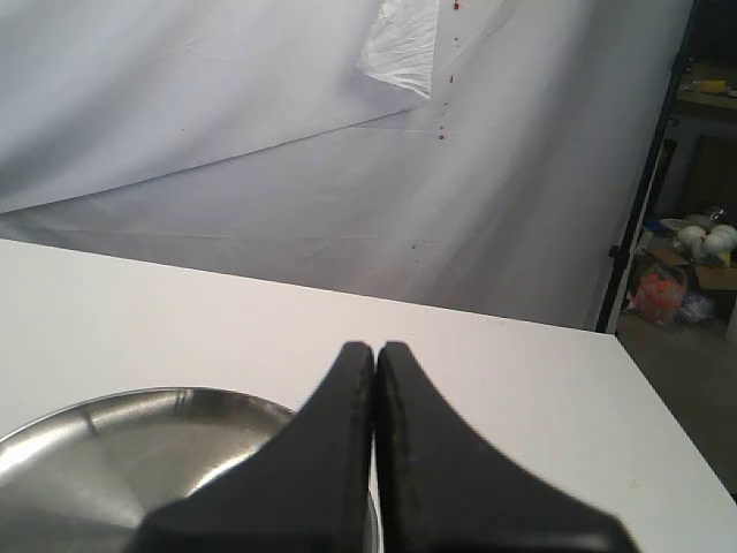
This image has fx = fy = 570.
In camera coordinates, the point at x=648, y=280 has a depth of 3.08 m.
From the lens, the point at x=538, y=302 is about 1.35 m away.
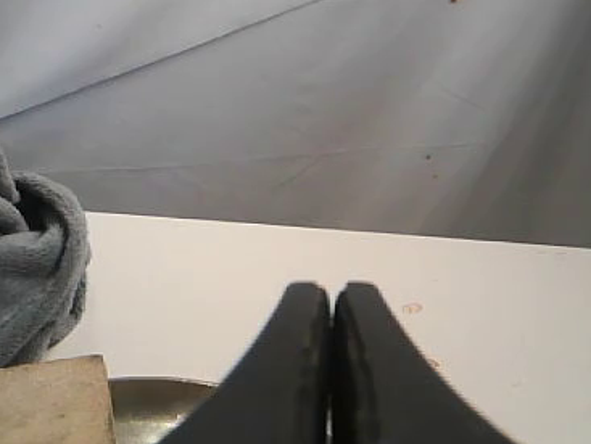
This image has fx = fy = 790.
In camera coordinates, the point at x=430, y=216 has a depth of 1.31 m.
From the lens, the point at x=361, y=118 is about 1.24 m away.
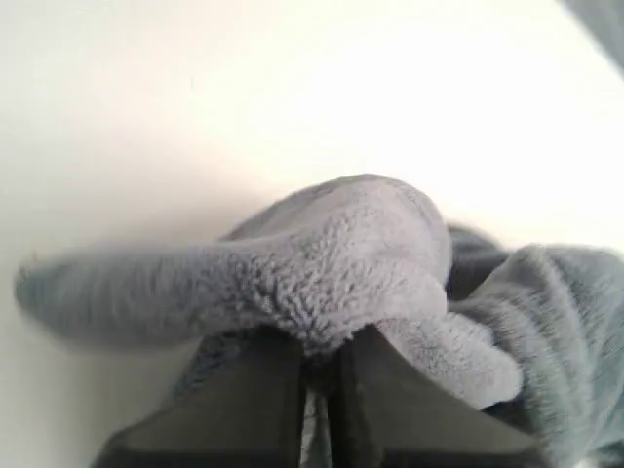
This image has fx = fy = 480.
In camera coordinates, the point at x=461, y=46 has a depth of 0.46 m.
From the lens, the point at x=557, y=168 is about 0.42 m away.
